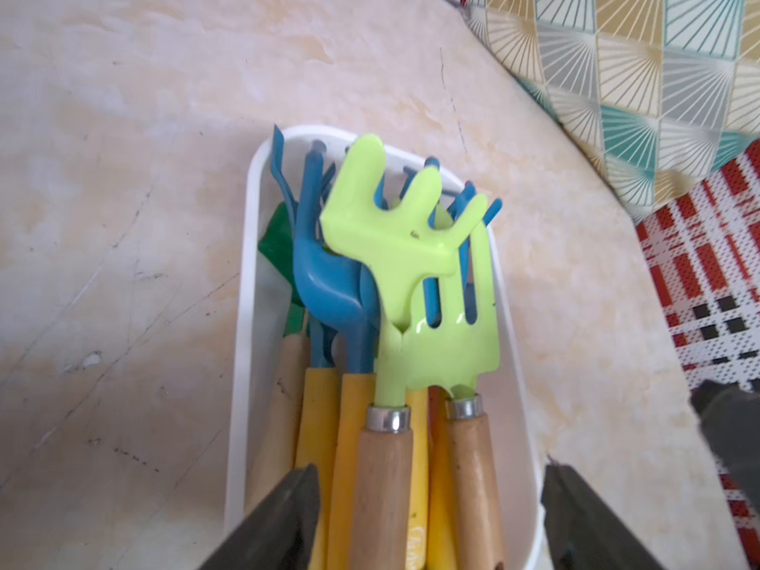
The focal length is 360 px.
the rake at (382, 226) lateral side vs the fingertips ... Left
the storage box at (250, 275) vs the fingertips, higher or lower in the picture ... Higher
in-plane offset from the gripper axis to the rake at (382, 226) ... 2.1 cm to the left, 3.6 cm up
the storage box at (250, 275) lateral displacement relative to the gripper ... 7.9 cm to the left
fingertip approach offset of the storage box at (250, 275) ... 8.1 cm
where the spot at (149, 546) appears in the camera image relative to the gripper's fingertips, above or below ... Below
